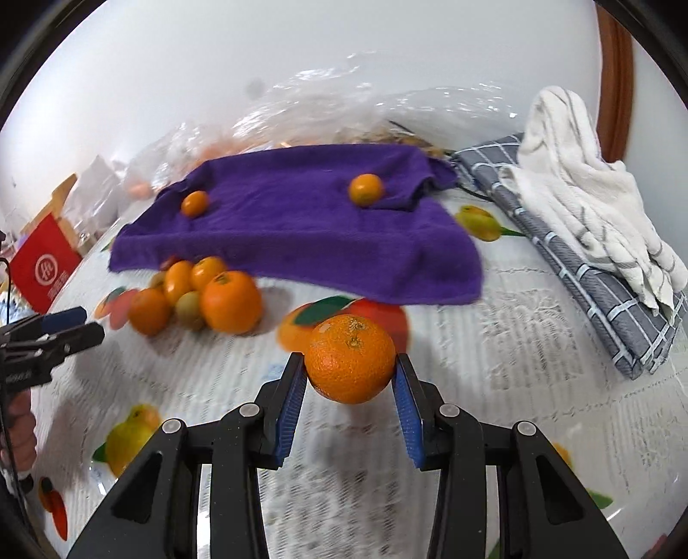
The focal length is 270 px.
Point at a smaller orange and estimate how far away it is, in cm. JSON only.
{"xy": [366, 189], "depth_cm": 23.3}
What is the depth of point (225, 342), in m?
0.164
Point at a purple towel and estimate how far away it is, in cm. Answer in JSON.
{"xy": [283, 216], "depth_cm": 25.4}
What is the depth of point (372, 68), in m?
0.269
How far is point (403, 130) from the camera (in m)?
0.320
